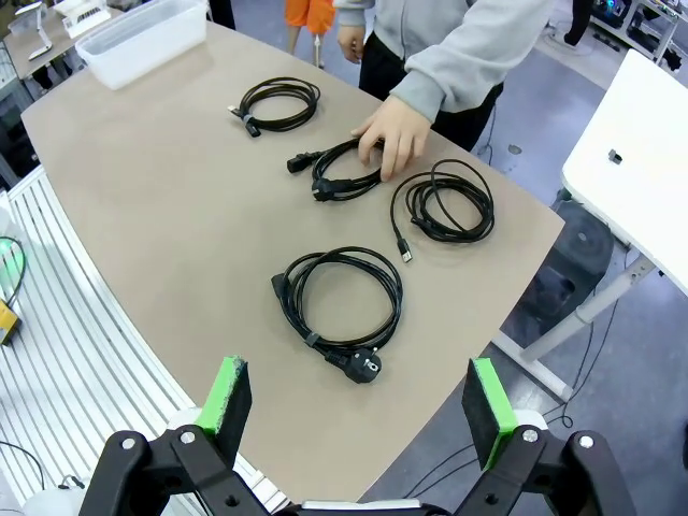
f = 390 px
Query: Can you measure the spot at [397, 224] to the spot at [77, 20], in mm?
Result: ~1993 mm.
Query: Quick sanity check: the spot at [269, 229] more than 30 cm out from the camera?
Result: Yes.
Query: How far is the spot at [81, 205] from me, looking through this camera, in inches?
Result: ~22.9 in.
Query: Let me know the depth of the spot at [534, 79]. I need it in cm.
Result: ~241.4 cm.
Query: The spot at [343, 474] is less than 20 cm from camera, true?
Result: No.
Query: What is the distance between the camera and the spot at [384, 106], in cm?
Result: ~59.2 cm.
